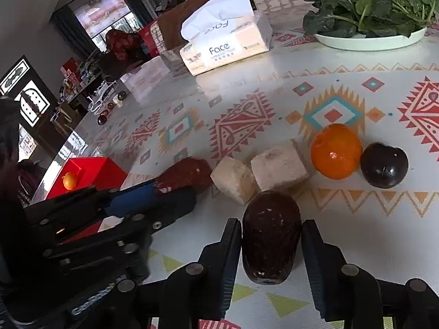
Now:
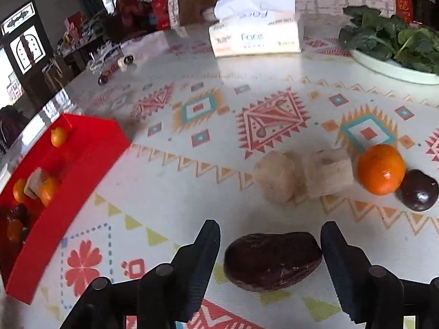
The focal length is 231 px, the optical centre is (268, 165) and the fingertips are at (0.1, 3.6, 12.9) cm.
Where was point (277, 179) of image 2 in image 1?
[228, 183]
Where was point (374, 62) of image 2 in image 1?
[338, 40]
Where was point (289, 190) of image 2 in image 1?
[246, 191]
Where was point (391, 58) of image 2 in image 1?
[356, 31]
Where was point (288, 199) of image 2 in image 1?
[248, 199]
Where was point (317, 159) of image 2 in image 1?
[264, 155]
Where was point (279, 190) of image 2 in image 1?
[235, 193]
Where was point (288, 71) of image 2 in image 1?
[257, 72]
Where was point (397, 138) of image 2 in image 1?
[365, 113]
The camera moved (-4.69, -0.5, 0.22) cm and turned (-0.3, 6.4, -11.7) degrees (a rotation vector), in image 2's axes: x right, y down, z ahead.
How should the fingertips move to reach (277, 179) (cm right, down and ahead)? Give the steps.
Same point in image 1: (228, 183)
Lens distortion: small
Corrected for the turn = (228, 183) rotated by (0.3, -6.4, 11.7) degrees = (198, 171)
Shift in x = 198 − 277 = -79 px
Pixels from centre = 198 − 268 = -70 px
Depth = (focal length × move right − pixels from centre × move ahead) ÷ shift = (231 × (-4.69) − (-70) × 0.22) ÷ (-79) = (-1083.39 − (-15.4)) ÷ (-79) = -1067.99 ÷ (-79) = 13.5 cm
Right of the camera = (x − centre x) × depth ÷ focal length = (277 − 268) × 13.5 ÷ 231 = 0.5 cm
Down from the camera = (y − centre y) × depth ÷ focal length = (179 − 165) × 13.5 ÷ 231 = 0.8 cm
From the fingertips = (right, down, depth) − fingertips = (0.5, 0.8, 13.5) − (0.1, 3.6, 12.9) = (0.4, -2.8, 0.6) cm
Would closing now pinch that exact spot? no
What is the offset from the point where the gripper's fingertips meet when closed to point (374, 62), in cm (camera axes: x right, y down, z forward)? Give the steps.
Same point in image 1: (338, 40)
Lens distortion: too large to triangulate
Estimated depth ≈ 24.0 cm
Right of the camera ≈ 12.9 cm
Down from the camera ≈ -12.6 cm
From the fingertips = (right, down, depth) − fingertips = (12.9, -12.6, 24.0) − (0.1, 3.6, 12.9) = (12.8, -16.2, 11.1) cm
Would closing now pinch that exact spot? no
